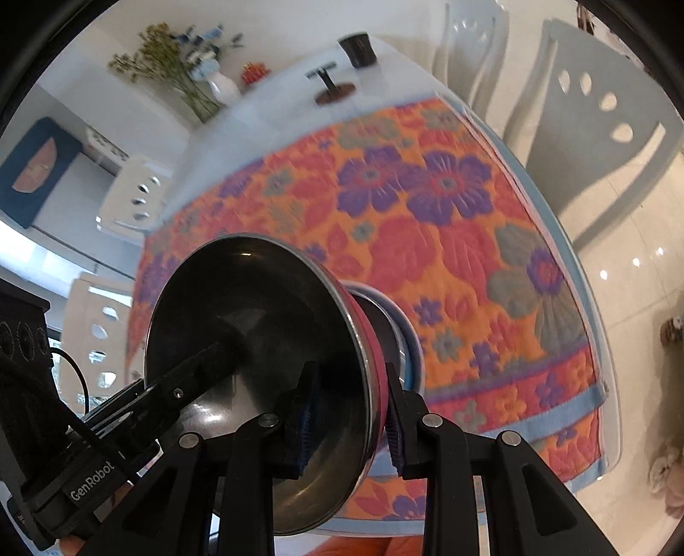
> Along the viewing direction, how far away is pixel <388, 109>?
33.6 cm
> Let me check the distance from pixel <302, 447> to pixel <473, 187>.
28.3 cm
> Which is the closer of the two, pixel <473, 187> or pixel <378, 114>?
Pixel <473, 187>
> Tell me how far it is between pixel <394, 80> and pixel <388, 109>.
14.6 cm
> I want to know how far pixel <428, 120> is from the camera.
29.6 cm
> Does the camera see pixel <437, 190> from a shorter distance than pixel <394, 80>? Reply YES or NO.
YES
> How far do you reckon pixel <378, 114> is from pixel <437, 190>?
20.1 cm
